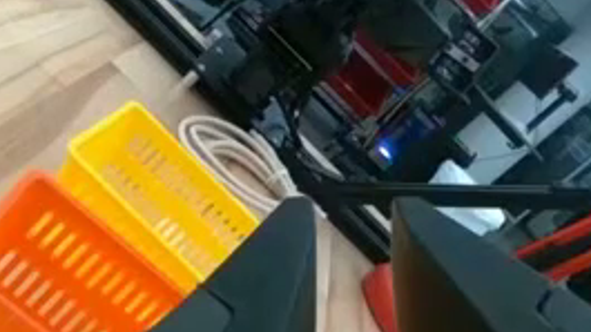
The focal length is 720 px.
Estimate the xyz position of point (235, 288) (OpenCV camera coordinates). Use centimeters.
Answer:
(-0.6, 1.3, 7.6)

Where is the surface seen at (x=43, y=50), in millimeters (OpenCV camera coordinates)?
(-193, -89, 544)

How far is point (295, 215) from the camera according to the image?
0.099 m

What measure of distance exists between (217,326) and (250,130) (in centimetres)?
71.3

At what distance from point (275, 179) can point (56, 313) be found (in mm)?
396

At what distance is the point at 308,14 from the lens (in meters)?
0.725

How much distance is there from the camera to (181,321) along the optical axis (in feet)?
0.227

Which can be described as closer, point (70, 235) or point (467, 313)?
point (467, 313)

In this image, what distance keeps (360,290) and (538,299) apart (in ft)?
2.221

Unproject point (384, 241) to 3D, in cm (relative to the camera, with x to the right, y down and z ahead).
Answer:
(10.3, 8.6, 84.8)

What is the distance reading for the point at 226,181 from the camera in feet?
1.990

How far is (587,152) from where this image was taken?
423.9cm

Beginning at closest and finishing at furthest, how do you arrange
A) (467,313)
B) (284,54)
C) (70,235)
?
(467,313), (70,235), (284,54)

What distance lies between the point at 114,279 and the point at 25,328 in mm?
43

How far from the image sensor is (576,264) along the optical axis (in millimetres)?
708

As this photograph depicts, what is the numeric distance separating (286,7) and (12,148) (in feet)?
1.266

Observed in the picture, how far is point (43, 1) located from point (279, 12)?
9.55 inches

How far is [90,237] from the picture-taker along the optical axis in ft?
1.071

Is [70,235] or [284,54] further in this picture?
[284,54]

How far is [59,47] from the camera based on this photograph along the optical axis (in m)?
0.569

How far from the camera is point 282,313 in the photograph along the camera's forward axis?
0.234 feet

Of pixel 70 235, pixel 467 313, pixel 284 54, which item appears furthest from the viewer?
pixel 284 54
